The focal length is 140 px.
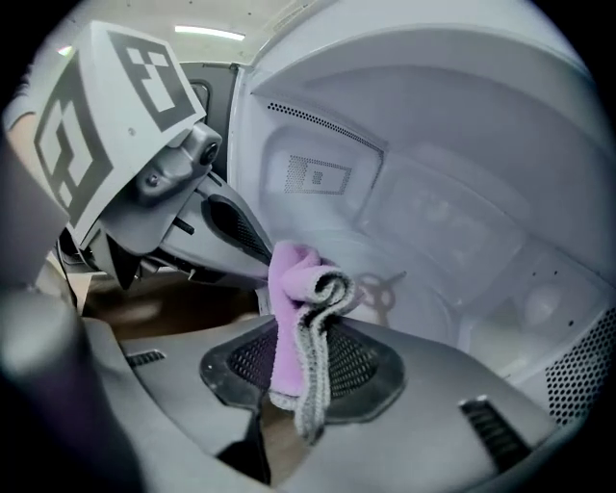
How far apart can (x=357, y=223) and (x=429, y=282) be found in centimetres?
19.3

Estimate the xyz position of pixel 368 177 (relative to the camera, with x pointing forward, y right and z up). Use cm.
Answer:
(26.7, 11.9, 13.3)

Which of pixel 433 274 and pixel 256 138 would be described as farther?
pixel 433 274

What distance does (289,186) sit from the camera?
0.202 meters

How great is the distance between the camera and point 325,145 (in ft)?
0.591

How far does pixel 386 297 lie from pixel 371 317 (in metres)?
0.046

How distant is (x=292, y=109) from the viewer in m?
0.114

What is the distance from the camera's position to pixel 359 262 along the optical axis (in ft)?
0.782

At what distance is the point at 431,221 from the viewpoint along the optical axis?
0.711ft

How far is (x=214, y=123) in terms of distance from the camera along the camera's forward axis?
97mm

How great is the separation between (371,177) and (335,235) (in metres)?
0.139

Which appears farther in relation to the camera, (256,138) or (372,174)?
(372,174)

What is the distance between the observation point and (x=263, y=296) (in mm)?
165

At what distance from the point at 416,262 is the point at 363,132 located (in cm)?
25.0

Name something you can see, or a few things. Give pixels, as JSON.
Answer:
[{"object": "folded pink cloth", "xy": [299, 318]}]

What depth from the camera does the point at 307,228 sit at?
0.864 feet

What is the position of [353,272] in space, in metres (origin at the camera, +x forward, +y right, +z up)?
(0.216, 0.069, -0.044)

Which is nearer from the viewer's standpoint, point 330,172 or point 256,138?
point 256,138
